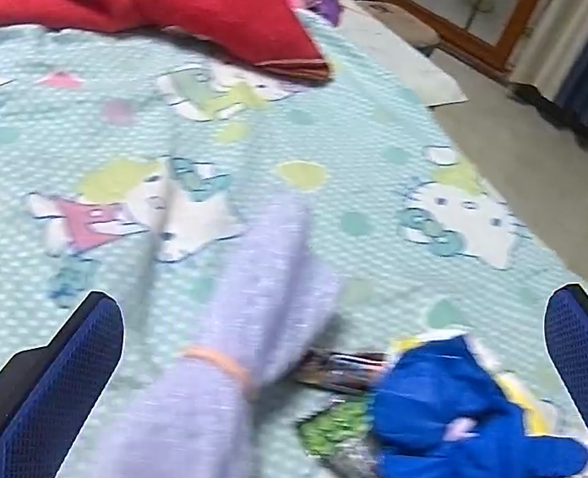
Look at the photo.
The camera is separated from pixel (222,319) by 18 centimetres.
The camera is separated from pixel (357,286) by 28 centimetres.
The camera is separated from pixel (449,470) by 17 centimetres.
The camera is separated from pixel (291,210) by 22 centimetres.
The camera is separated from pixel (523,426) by 17 centimetres.
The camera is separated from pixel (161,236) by 26 centimetres.
